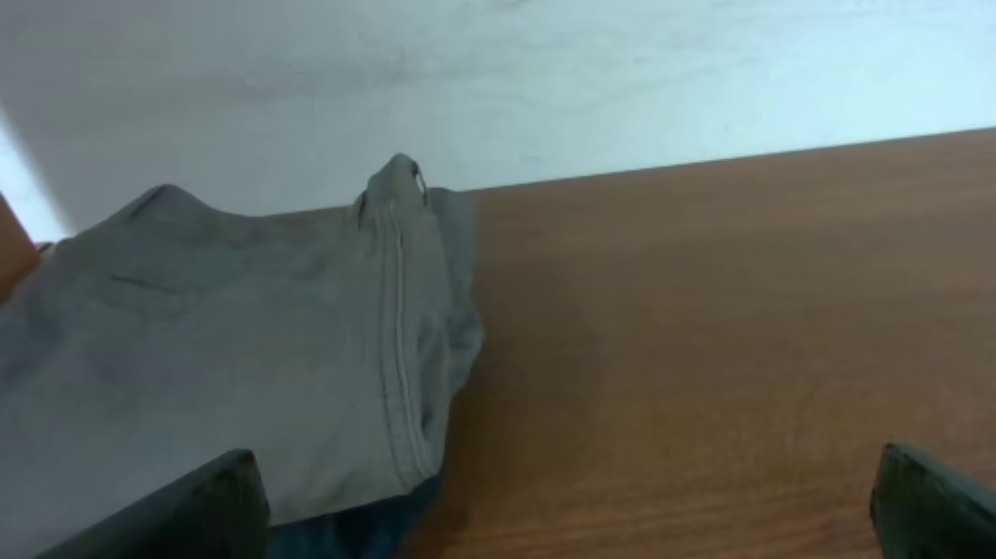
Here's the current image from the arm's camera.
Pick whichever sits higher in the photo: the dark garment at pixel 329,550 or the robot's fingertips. The robot's fingertips
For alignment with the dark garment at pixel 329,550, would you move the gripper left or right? Left
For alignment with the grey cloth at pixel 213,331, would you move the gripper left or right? Left
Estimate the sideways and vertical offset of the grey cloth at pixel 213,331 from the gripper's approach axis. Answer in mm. Left: 166 mm, then down: 85 mm
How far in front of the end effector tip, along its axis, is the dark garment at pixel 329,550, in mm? 97 mm
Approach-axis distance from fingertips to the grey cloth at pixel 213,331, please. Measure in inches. 6.8 in
